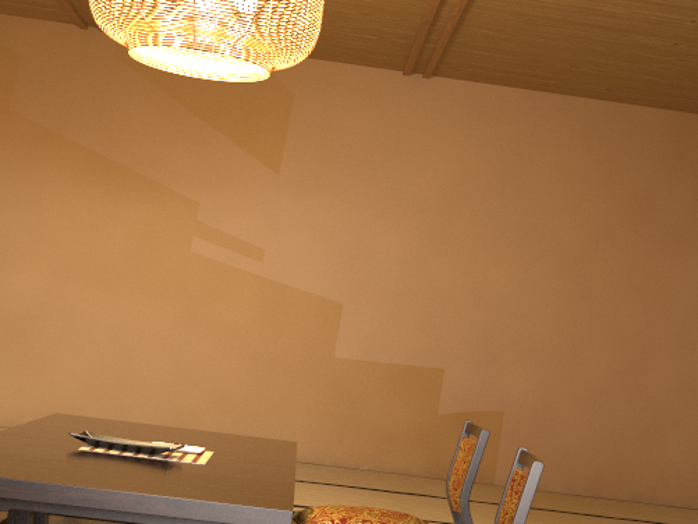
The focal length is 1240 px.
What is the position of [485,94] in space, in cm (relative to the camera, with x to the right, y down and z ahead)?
(86, -105, 784)

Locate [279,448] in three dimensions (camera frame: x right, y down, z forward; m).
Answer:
(-0.27, 0.72, 4.74)

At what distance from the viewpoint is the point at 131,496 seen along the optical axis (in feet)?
10.2

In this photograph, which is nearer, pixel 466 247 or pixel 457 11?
pixel 457 11

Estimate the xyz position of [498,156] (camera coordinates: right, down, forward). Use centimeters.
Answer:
(94, -66, 783)

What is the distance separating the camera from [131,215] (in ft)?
25.3

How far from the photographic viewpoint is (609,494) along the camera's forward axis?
7.73m

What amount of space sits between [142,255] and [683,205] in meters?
3.42

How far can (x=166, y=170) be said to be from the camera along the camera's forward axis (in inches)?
305

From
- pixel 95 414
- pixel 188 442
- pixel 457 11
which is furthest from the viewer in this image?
pixel 95 414

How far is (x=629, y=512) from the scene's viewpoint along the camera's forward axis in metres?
7.12

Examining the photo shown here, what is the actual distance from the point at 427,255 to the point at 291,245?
847mm

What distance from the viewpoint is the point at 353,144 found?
307 inches

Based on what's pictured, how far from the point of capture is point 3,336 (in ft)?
25.1

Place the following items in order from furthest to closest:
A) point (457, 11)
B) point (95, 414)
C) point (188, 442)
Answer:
point (95, 414) → point (457, 11) → point (188, 442)

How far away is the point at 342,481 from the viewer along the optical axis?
6.92 meters

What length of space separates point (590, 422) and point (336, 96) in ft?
8.53

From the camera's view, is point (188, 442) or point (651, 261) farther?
point (651, 261)

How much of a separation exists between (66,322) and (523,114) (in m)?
3.13

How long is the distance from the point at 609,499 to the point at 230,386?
98.3 inches

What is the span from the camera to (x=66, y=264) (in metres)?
7.69

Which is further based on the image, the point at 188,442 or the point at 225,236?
the point at 225,236

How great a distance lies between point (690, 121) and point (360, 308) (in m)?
2.41
